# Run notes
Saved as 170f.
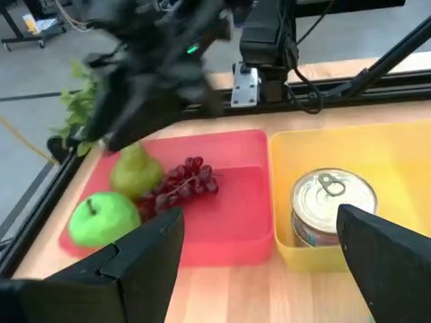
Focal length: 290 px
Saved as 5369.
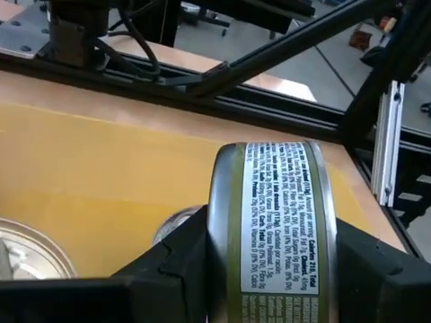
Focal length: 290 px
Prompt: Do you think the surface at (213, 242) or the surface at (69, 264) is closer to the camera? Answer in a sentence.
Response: That would be the surface at (213, 242).

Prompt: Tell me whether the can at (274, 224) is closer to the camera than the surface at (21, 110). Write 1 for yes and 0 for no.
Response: 1

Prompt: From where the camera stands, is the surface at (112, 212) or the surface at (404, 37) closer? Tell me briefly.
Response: The surface at (112, 212), by the look of it.

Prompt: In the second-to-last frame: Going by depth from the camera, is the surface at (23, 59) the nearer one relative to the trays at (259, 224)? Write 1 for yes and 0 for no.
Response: 0

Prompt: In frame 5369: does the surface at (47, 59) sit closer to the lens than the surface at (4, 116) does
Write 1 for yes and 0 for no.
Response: 0

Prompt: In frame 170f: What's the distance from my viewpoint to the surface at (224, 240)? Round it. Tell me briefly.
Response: About 38 cm.

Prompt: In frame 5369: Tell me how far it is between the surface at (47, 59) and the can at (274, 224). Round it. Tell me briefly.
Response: Around 33 cm.

